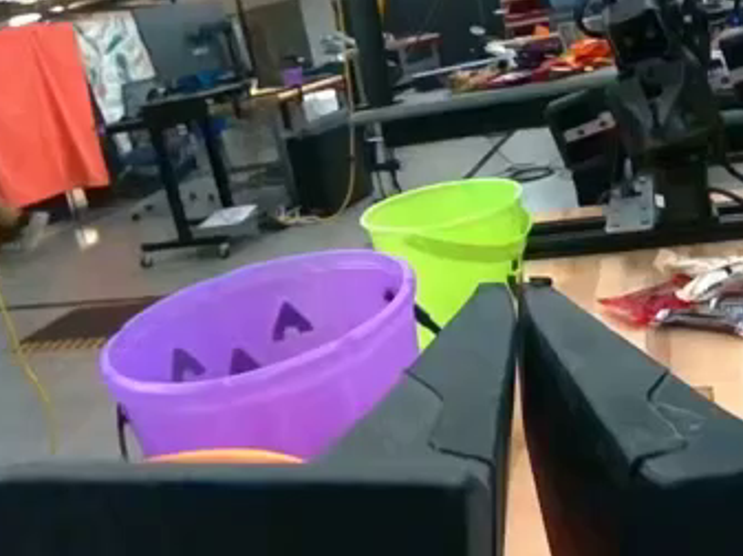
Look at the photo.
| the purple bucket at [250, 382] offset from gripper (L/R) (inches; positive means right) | -3.8 |
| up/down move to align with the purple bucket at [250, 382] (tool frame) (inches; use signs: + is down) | 5.1 |
